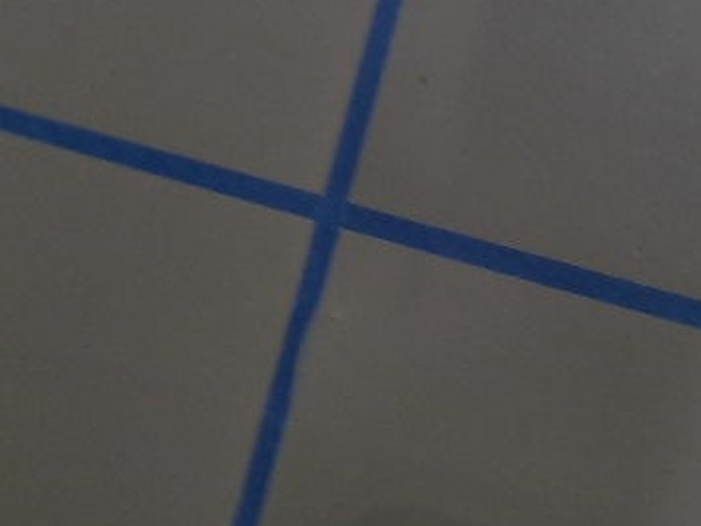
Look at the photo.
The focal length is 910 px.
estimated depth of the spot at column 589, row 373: 324 mm
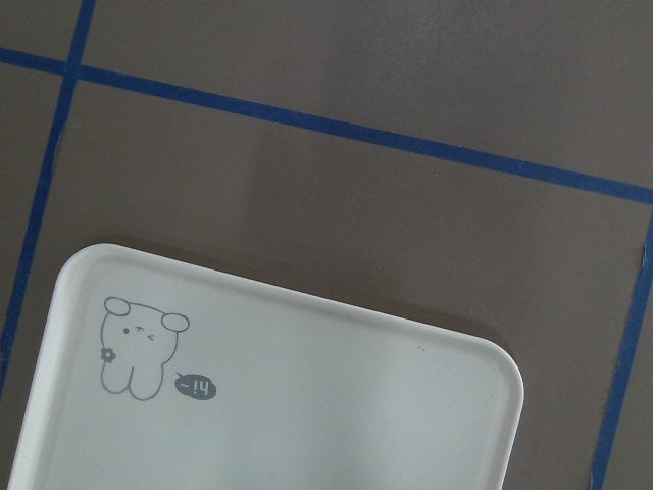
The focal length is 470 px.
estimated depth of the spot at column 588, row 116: 305 mm
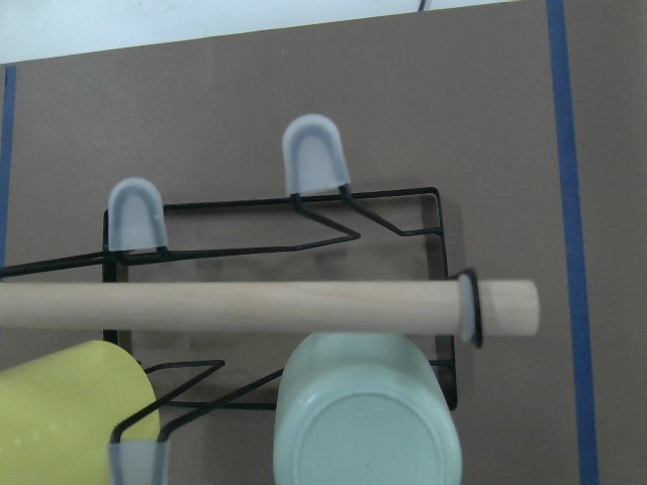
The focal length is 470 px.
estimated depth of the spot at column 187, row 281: 321 mm
